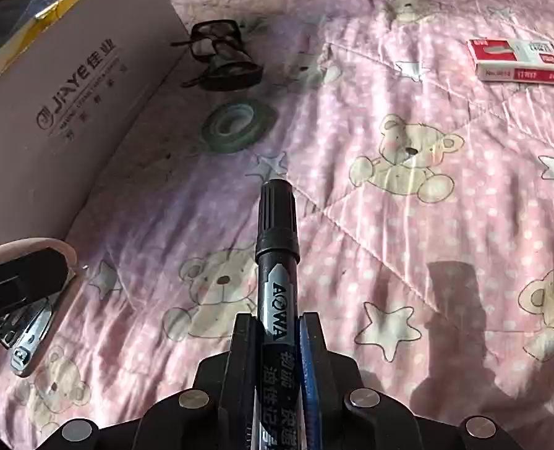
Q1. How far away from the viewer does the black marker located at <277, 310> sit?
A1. 11.3 cm

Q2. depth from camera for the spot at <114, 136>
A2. 30.5 cm

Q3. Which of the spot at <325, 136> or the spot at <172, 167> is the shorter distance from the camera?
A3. The spot at <325, 136>

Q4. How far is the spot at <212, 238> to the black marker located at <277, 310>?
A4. 11.3 cm

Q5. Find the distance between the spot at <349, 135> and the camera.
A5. 22.9 cm

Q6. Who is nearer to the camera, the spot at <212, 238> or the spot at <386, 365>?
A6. The spot at <386, 365>

